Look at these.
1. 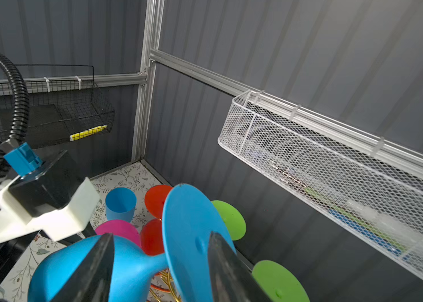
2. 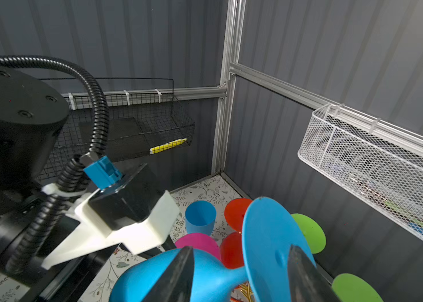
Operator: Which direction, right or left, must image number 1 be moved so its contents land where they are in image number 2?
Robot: right
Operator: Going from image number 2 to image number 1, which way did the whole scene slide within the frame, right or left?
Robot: left
